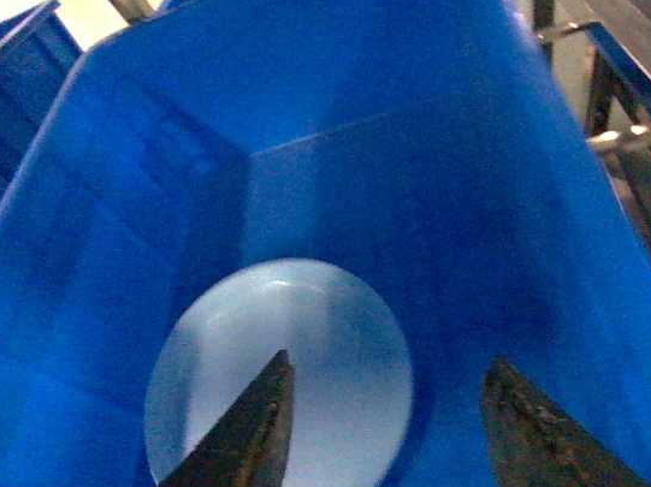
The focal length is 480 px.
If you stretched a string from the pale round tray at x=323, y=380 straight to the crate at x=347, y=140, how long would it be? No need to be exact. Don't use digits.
Two hundred forty-seven millimetres

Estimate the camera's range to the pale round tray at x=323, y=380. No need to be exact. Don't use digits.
Three hundred thirty-seven millimetres

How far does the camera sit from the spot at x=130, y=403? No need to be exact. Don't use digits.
Three hundred seventy millimetres

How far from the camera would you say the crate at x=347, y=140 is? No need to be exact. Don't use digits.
Four hundred eighty-two millimetres

